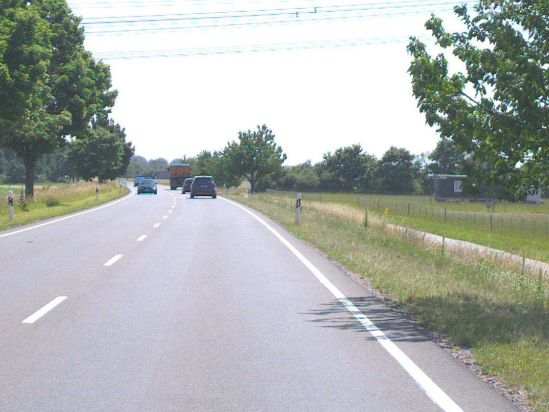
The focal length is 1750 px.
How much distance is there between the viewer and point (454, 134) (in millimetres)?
21783

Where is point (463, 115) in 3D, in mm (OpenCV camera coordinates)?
(2260, -1086, 21096)

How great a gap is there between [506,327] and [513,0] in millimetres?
5201

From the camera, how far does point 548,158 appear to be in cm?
2256

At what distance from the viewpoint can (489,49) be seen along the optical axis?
21720 mm

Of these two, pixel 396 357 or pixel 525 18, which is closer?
pixel 396 357

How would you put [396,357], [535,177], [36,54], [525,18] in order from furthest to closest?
1. [36,54]
2. [535,177]
3. [525,18]
4. [396,357]

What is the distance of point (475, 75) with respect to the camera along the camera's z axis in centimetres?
2264

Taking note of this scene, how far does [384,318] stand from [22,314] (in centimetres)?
388

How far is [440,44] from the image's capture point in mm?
22460

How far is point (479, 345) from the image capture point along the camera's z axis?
1648 centimetres

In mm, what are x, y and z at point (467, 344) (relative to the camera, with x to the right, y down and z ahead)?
(1800, 1287, 16446)

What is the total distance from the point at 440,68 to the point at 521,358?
765 cm

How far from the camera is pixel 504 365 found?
14.2 m

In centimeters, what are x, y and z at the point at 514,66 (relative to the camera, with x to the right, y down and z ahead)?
(287, -165, 2100)

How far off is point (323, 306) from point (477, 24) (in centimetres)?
391

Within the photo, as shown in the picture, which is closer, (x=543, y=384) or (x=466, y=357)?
(x=543, y=384)

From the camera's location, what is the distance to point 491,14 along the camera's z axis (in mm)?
21398

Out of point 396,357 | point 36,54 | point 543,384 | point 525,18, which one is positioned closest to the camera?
point 543,384

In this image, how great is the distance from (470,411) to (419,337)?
519 centimetres

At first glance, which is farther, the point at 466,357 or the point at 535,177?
the point at 535,177

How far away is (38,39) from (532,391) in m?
46.4

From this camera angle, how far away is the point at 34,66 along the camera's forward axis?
56.6 m
